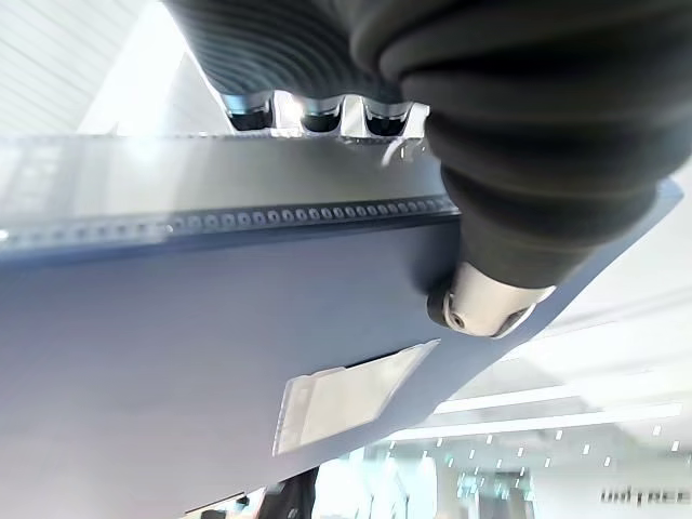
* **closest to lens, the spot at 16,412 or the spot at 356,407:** the spot at 16,412
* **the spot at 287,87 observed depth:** 9.4 centimetres
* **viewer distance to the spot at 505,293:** 8.2 centimetres
